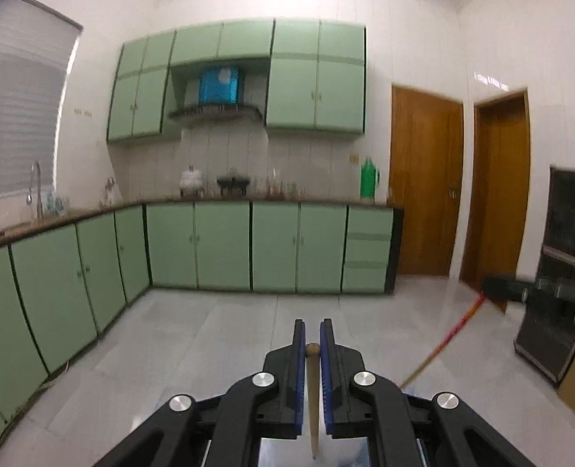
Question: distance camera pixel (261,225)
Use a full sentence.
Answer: Seen from the camera, pixel (261,225) lies at a depth of 2.05 m.

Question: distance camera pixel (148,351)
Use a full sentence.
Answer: Seen from the camera, pixel (148,351) lies at a depth of 1.30 m.

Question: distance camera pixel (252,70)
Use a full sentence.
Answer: Seen from the camera, pixel (252,70) lies at a depth of 2.17 m.

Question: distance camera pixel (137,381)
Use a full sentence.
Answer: Seen from the camera, pixel (137,381) lies at a depth of 1.04 m.

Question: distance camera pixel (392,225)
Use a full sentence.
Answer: Seen from the camera, pixel (392,225) lies at a depth of 2.02 m.

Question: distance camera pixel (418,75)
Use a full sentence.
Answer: Seen from the camera, pixel (418,75) lies at a depth of 2.25 m.

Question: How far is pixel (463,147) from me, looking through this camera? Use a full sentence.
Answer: Pixel (463,147) appears at a camera distance of 2.38 m.

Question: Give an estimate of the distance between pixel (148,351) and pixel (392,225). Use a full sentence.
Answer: Between pixel (148,351) and pixel (392,225), the distance is 1.95 m.

